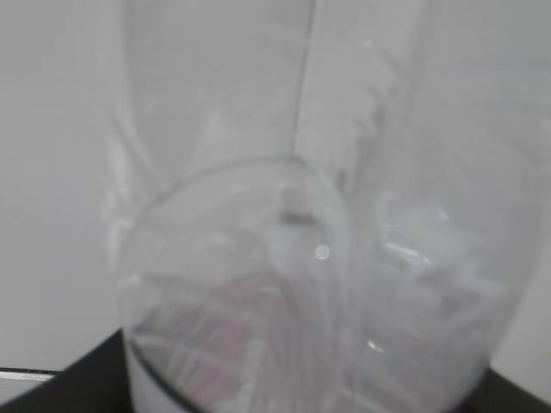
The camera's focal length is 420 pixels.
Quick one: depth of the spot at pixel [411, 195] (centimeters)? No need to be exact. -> 25 cm
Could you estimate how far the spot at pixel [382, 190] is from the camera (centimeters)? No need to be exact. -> 25 cm
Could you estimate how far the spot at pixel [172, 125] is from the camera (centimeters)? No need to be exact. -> 24 cm
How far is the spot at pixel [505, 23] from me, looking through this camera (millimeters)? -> 263 mm
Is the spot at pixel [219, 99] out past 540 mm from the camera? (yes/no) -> no
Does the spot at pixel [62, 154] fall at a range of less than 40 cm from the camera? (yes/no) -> yes
